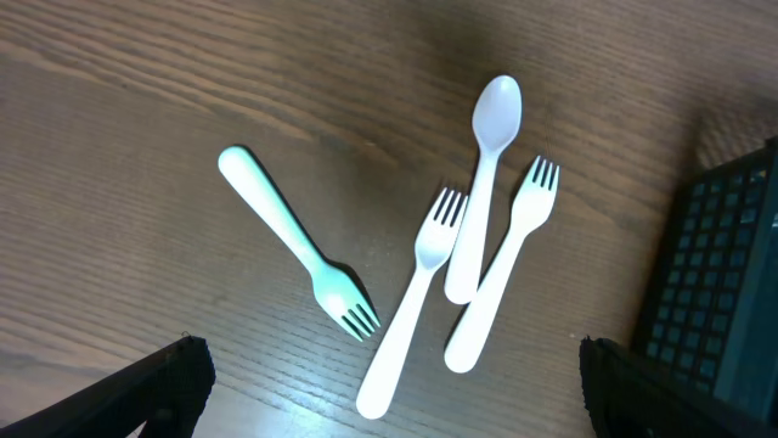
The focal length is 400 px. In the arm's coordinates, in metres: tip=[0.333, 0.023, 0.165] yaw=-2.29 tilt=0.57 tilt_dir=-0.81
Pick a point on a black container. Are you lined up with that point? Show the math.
Black container: pixel (706, 332)
Going straight down, the gripper lands at: (374, 298)
Gap right in the image ≈ 0.179 m
Gap up in the image ≈ -0.013 m
Image right, in the arm's axes = (cos(yaw), sin(yaw)) = (cos(-2.29), sin(-2.29)) = (-0.659, -0.752)
Image up, in the arm's axes = (-sin(yaw), cos(yaw)) = (0.752, -0.659)
Move = gap right × image right + gap up × image up = 0.179 × (-0.659, -0.752) + (-0.013) × (0.752, -0.659) = (-0.128, -0.126) m
New position = tip + move = (0.333, 0.023) + (-0.128, -0.126) = (0.205, -0.103) m
Length of the move = √((-0.128)² + (-0.126)²) = 0.180 m
Lined up (within 0.02 m)? 0.180 ≥ 0.02, so no
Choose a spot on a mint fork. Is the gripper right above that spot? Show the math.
Mint fork: pixel (338, 296)
Going straight down, the gripper lands at: (374, 298)
Gap right in the image ≈ -0.023 m
Gap up in the image ≈ 0.002 m
Image right, in the arm's axes = (cos(yaw), sin(yaw)) = (cos(-2.29), sin(-2.29)) = (-0.659, -0.752)
Image up, in the arm's axes = (-sin(yaw), cos(yaw)) = (0.752, -0.659)
Move = gap right × image right + gap up × image up = -0.023 × (-0.659, -0.752) + 0.002 × (0.752, -0.659) = (0.017, 0.016) m
New position = tip + move = (0.333, 0.023) + (0.017, 0.016) = (0.350, 0.039) m
Length of the move = √(0.017² + 0.016²) = 0.023 m
Lined up (within 0.02 m)? 0.023 ≥ 0.02, so no
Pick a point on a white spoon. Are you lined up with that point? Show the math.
White spoon: pixel (499, 105)
Going straight down, the gripper lands at: (374, 298)
Gap right in the image ≈ 0.084 m
Gap up in the image ≈ 0.132 m
Image right, in the arm's axes = (cos(yaw), sin(yaw)) = (cos(-2.29), sin(-2.29)) = (-0.659, -0.752)
Image up, in the arm's axes = (-sin(yaw), cos(yaw)) = (0.752, -0.659)
Move = gap right × image right + gap up × image up = 0.084 × (-0.659, -0.752) + 0.132 × (0.752, -0.659) = (0.044, -0.150) m
New position = tip + move = (0.333, 0.023) + (0.044, -0.150) = (0.377, -0.127) m
Length of the move = √(0.044² + (-0.150)²) = 0.156 m
Lined up (within 0.02 m)? 0.156 ≥ 0.02, so no
